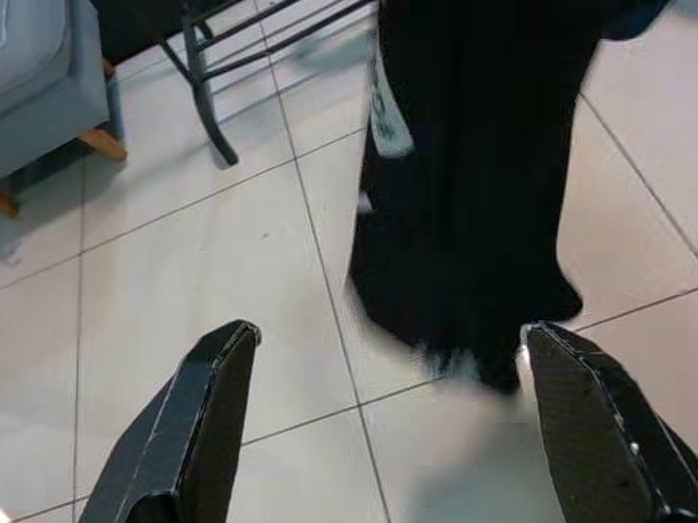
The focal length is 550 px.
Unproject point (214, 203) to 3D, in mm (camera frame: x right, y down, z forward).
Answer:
(-279, -120, 1120)

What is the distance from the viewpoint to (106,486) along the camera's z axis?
0.066m

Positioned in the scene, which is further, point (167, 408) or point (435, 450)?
point (435, 450)

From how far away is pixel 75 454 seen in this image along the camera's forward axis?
0.956 meters

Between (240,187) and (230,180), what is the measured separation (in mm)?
36

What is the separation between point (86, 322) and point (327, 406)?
1.817 ft

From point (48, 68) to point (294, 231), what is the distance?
1.774ft

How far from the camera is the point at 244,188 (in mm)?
1110

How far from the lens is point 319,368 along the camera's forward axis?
89.5 cm

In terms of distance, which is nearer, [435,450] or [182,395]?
[182,395]

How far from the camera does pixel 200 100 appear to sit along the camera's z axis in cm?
109.1

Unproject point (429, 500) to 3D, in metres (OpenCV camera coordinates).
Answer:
(0.114, 0.341, 0.761)

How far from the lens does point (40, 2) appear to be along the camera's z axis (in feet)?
3.483

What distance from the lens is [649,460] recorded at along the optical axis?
69mm

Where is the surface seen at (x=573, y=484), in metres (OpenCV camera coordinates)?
(0.036, 0.036, 0.086)

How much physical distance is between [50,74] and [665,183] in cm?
109.5

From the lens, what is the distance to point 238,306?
0.988m

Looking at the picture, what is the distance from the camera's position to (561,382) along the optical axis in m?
0.094

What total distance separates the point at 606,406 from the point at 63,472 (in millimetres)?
1085

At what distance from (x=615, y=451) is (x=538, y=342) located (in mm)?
31
